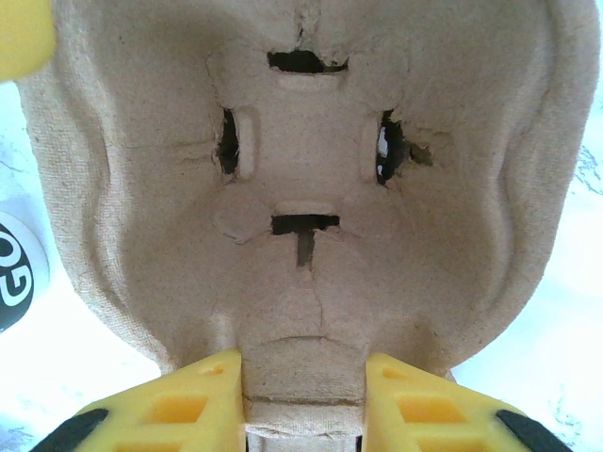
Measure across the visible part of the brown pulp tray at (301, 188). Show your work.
Actual size: about 10.3 cm
Opposite edges: (51, 218), (559, 218)
Size in pixels = 559 - 51 = 508 px
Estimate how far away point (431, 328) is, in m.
0.088
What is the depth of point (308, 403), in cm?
8.5
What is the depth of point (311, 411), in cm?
8.5
